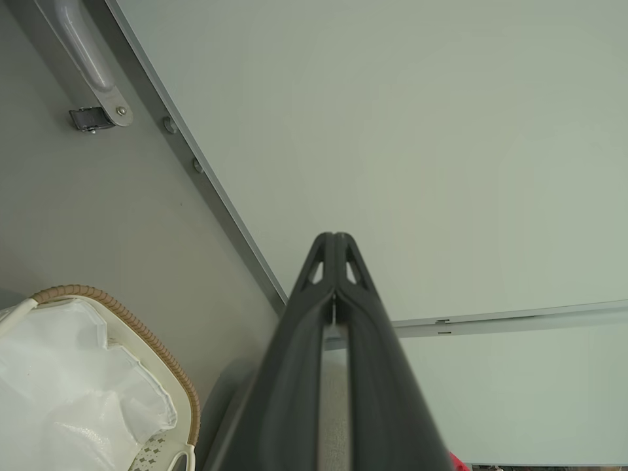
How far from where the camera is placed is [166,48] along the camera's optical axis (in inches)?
21.42

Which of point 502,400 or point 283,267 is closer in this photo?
point 283,267

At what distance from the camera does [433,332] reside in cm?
88.0

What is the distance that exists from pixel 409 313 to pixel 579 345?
0.456 metres

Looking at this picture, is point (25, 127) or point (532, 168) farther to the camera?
point (532, 168)

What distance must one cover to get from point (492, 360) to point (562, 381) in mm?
231

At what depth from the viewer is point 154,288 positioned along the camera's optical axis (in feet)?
1.974

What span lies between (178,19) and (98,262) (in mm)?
419

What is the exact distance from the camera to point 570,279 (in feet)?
2.237

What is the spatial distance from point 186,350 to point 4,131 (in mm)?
467

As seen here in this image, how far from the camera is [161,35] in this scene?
533 mm

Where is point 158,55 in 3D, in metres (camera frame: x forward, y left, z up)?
(0.554, 0.276, 0.321)

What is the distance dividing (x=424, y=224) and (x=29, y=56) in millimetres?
734

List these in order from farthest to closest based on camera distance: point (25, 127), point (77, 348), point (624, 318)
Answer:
point (624, 318) > point (25, 127) > point (77, 348)

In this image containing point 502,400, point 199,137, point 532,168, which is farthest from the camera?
point 502,400

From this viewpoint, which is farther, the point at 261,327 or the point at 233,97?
the point at 261,327

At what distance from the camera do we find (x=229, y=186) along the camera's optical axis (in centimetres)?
70.3

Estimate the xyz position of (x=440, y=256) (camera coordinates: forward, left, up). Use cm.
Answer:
(71.4, -28.9, -4.8)

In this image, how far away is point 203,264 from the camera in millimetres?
730

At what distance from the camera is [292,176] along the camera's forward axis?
65.7cm

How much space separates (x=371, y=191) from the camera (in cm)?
64.4

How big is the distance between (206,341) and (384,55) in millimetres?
655

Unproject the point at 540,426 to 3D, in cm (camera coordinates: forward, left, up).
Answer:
(106.8, -79.0, -66.9)
